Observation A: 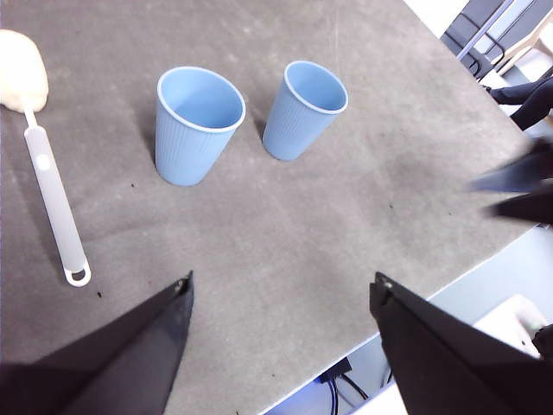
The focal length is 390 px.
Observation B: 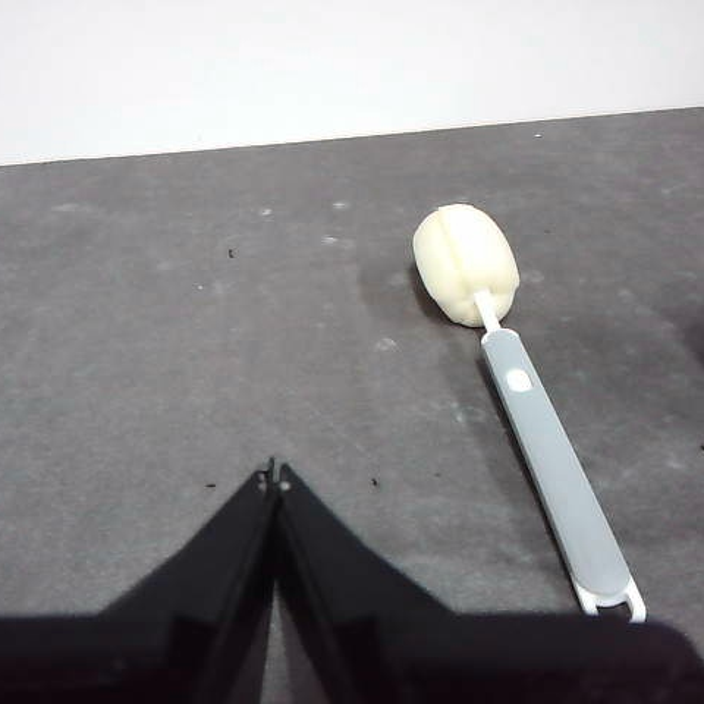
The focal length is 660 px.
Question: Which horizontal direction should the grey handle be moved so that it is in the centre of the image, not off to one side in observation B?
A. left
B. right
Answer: A

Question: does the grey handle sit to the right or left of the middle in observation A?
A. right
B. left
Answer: B

